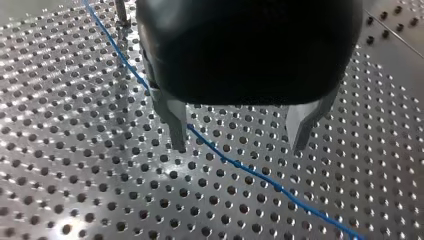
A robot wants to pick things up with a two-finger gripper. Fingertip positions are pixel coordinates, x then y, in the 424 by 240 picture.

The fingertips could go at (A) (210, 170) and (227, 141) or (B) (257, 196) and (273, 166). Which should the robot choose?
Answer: A

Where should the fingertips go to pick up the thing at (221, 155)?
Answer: [[216, 169], [230, 149]]

